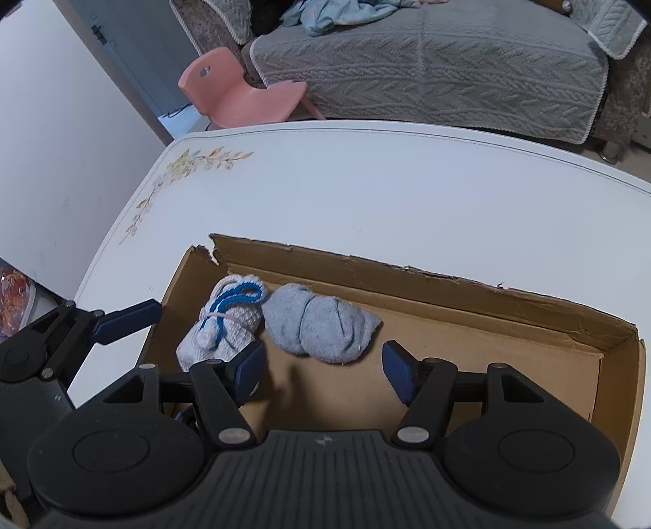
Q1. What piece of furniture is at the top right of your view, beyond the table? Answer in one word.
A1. Sofa

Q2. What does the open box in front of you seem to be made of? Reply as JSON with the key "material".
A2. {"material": "cardboard"}

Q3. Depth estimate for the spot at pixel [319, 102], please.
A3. roughly 93.6 centimetres

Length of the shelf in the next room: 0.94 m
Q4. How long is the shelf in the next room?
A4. 0.94 m

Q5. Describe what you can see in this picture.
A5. Black gripper jaws with blue tips are held over an open cardboard box containing two bundled fabric items on a white table, with a small pink chair and a grey-covered sofa behind it.

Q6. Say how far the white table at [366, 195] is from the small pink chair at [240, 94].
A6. roughly 90.5 centimetres

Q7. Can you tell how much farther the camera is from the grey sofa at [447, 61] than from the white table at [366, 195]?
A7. roughly 37.2 centimetres

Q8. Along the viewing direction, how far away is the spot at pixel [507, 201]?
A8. roughly 21.2 centimetres

